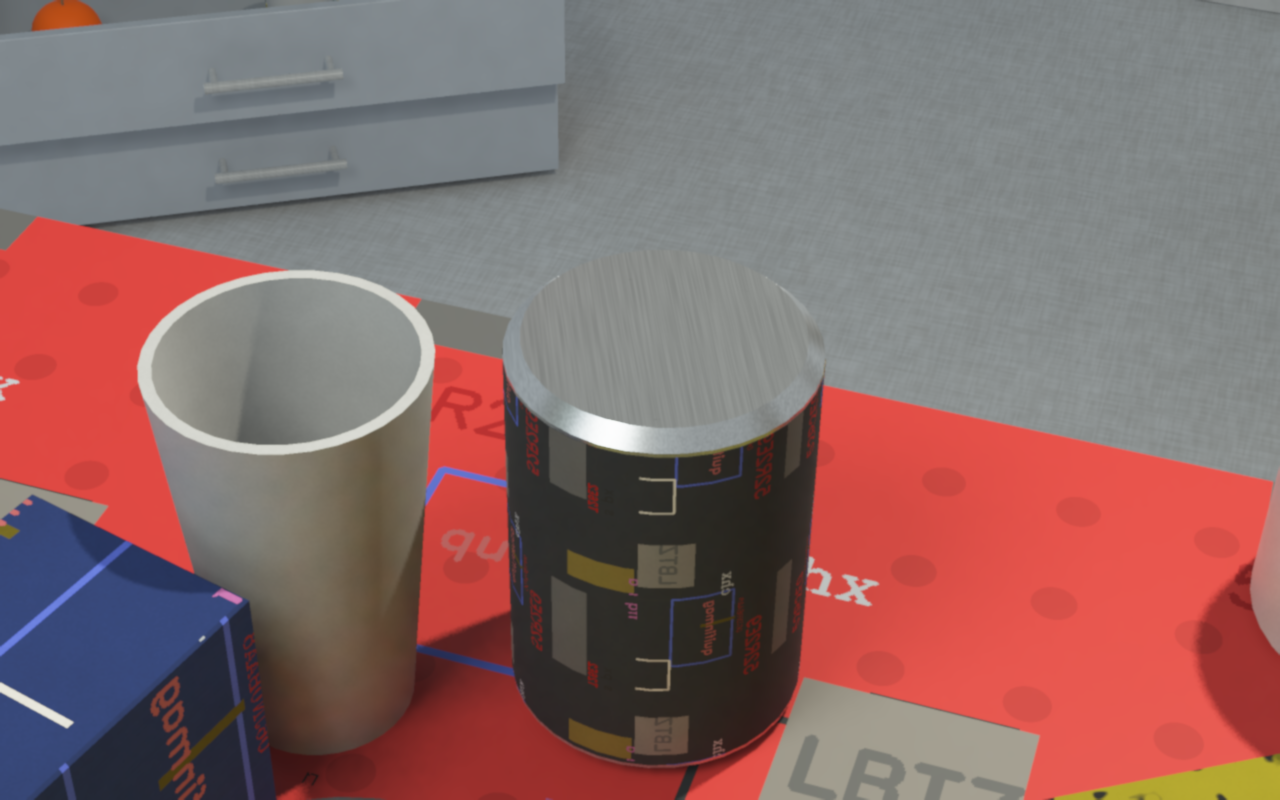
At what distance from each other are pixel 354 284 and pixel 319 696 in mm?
100

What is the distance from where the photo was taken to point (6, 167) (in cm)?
221.6

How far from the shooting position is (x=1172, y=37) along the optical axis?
2618mm

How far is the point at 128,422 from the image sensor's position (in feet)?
2.155

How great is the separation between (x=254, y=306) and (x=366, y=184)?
1.812 m

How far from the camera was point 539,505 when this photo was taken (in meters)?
0.515

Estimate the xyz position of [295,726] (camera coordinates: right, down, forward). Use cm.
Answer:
(-8.4, 8.0, 55.2)

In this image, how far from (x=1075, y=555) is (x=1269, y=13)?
86.46 inches

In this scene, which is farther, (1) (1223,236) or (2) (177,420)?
(1) (1223,236)

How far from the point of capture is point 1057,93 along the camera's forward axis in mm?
2520

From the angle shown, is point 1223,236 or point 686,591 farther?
point 1223,236

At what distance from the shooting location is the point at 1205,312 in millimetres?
2211

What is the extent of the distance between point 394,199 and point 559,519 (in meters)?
1.862

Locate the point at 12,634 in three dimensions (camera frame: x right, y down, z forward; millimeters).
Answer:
(-135, 50, 484)

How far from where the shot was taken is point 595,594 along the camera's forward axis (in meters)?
0.519

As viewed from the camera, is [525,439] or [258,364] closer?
[525,439]

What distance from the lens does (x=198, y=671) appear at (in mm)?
486
